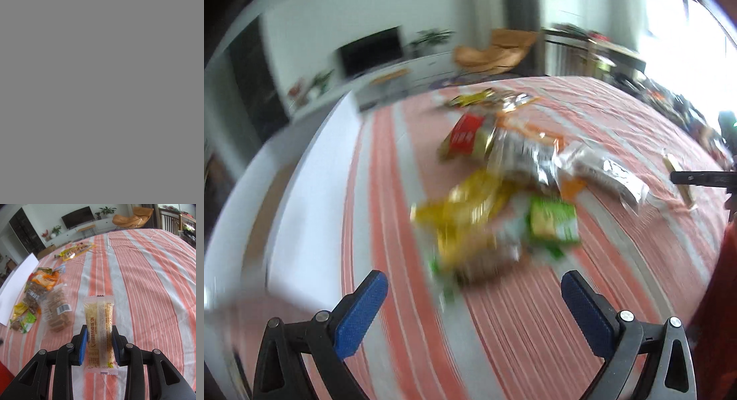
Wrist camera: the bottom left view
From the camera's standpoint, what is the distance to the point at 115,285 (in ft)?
0.632

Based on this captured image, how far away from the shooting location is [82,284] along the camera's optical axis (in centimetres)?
22.7

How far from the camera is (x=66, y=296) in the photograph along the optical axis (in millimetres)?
204

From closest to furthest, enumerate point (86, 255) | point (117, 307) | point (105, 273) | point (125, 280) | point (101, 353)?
1. point (101, 353)
2. point (117, 307)
3. point (125, 280)
4. point (105, 273)
5. point (86, 255)

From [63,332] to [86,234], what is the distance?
109.85 inches

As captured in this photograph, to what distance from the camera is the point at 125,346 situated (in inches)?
2.78

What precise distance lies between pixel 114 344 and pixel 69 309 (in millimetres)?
119

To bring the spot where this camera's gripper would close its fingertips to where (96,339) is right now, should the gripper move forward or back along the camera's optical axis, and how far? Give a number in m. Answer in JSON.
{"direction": "back", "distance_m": 0.024}

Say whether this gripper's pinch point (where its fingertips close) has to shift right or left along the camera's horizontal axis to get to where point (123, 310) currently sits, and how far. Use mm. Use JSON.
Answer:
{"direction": "right", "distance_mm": 42}

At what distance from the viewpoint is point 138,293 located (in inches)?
6.52

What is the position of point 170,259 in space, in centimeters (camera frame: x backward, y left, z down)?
(-19.0, -21.1, -12.7)

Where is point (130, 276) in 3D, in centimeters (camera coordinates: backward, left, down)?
(-19.6, -7.2, -5.9)

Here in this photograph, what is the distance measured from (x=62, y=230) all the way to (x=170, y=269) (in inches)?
125.99

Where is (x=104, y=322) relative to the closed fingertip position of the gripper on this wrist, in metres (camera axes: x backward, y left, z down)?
(0.019, -0.006, -0.015)

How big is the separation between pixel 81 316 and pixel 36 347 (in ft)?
0.455

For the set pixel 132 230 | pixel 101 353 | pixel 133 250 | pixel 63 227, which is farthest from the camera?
pixel 63 227

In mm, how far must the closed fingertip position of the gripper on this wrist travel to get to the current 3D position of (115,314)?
43

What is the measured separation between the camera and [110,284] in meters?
0.200

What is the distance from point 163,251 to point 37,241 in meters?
3.600

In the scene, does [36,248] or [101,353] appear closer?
[101,353]

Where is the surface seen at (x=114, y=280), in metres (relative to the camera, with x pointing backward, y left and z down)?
(-0.202, -0.038, -0.049)

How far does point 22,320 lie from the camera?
0.216 metres

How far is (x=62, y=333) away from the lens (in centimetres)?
16.7

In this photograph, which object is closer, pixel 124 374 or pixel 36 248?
pixel 124 374

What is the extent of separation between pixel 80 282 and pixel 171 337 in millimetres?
233

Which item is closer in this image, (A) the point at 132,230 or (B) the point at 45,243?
(A) the point at 132,230

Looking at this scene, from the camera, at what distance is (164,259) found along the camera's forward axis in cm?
19.6
